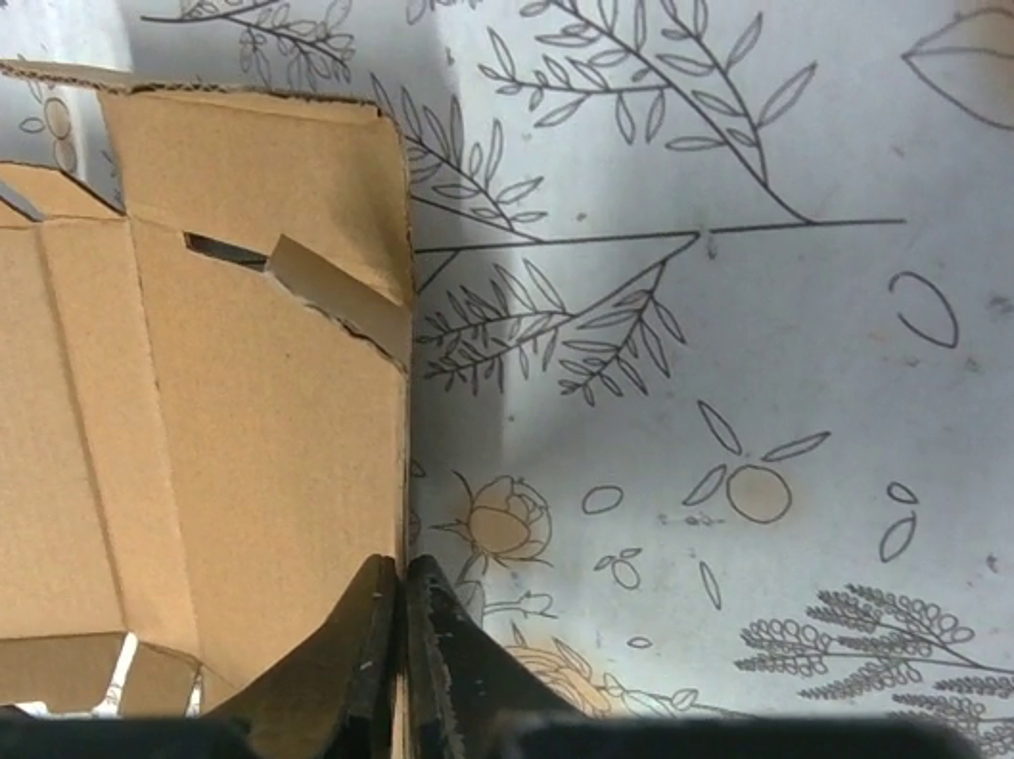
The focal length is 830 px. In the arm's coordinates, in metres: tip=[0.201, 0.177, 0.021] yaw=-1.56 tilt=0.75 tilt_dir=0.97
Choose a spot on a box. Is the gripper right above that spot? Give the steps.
Box: at (119, 393)
Spot straight below the gripper: (457, 530)
Gap right in the image ≈ -0.087 m
Gap up in the image ≈ 0.012 m
Image right, in the arm's axes = (cos(yaw), sin(yaw)) = (cos(-1.56), sin(-1.56)) = (0.011, -1.000)
Image up, in the arm's axes = (-sin(yaw), cos(yaw)) = (1.000, 0.011)
Move = gap right × image right + gap up × image up = -0.087 × (0.011, -1.000) + 0.012 × (1.000, 0.011) = (0.011, 0.087) m
Goal = tip + move = (0.201, 0.177) + (0.011, 0.087) = (0.212, 0.264) m
Length of the move = √(0.011² + 0.087²) = 0.088 m
Lined up (within 0.02 m)? 0.088 ≥ 0.02, so no
